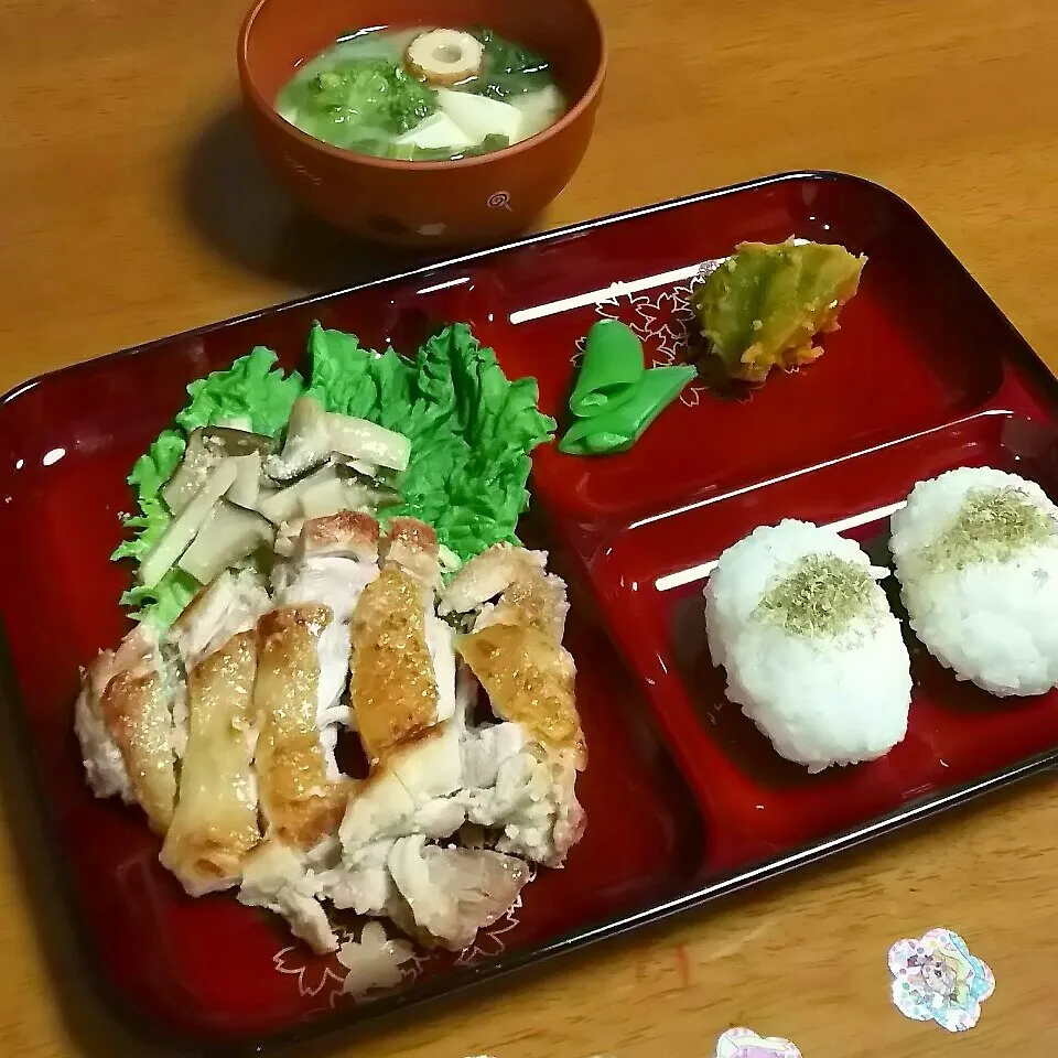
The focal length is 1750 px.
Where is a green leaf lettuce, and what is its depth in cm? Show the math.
Location: (390, 396)
Opposite edges: (129, 475), (546, 416)
Size in the image = sqrt((546 - 129)^2 + (475 - 416)^2) = 421 px
Actual size ≈ 12.9 cm
Depth = focal length * actual size / size in the image = 1750 * 12.9 / 421 = 53.6 cm
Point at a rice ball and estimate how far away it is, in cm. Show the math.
Location: (809, 645)
Opposite edges: (754, 530), (866, 759)
Size in the image = sqrt((866 - 754)^2 + (759 - 530)^2) = 255 px
Actual size ≈ 7.3 cm
Depth = focal length * actual size / size in the image = 1750 * 7.3 / 255 = 50.1 cm
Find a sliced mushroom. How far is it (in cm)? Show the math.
Location: (186, 524)
Opposite edges: (142, 583), (233, 461)
Size in the image = sqrt((233 - 142)^2 + (583 - 461)^2) = 152 px
Actual size ≈ 4.4 cm
Depth = focal length * actual size / size in the image = 1750 * 4.4 / 152 = 50.7 cm
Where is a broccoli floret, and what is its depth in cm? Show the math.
Location: (365, 98)
Opposite edges: (297, 100), (436, 96)
Size in the image = sqrt((436 - 297)^2 + (100 - 96)^2) = 139 px
Actual size ≈ 4.6 cm
Depth = focal length * actual size / size in the image = 1750 * 4.6 / 139 = 57.9 cm
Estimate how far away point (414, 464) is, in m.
0.536
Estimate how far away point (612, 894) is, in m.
0.467
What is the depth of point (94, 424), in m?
0.534
